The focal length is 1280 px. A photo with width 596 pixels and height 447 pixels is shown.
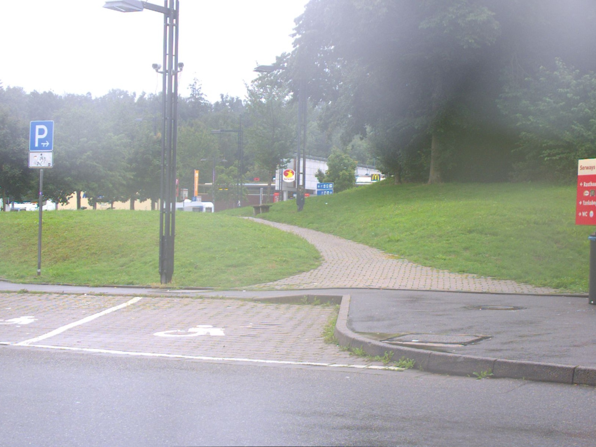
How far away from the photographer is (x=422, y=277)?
22507 mm

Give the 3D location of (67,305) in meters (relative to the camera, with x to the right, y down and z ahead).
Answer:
(-3.59, 1.27, 19.83)

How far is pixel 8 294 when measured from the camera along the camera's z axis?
2197 centimetres

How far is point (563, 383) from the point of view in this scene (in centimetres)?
1078

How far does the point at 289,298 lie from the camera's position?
63.6 ft

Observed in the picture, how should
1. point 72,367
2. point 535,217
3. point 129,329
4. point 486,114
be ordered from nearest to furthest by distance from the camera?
point 72,367, point 129,329, point 535,217, point 486,114

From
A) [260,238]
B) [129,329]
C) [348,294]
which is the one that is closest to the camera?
[129,329]

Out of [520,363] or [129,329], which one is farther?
[129,329]

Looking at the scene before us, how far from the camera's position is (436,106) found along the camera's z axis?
48.7 metres

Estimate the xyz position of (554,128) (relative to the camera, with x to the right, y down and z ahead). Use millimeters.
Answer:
(8255, -3027, 41164)

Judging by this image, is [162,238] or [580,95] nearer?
[162,238]

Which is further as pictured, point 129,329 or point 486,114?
point 486,114

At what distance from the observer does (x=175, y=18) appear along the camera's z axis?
23.1 meters

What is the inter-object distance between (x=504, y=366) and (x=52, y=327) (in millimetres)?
7364

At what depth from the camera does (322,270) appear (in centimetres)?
2416

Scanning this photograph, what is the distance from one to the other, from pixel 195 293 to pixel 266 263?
4.19 meters

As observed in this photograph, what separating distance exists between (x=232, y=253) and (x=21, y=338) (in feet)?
34.8

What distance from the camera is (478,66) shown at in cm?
5037

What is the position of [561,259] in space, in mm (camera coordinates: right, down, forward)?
(5565, 742, 27037)

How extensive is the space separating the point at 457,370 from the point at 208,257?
47.7 ft

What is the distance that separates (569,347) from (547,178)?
31775 mm

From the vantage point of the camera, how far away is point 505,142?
4948 centimetres

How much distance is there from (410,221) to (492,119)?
2154 centimetres
